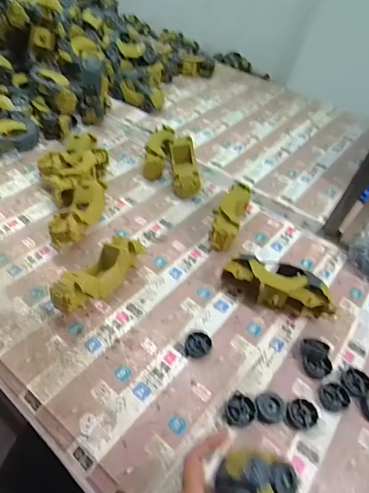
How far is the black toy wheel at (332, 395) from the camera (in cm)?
48.9
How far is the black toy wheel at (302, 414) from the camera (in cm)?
47.4
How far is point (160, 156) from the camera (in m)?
0.81
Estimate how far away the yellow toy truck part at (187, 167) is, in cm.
79.7
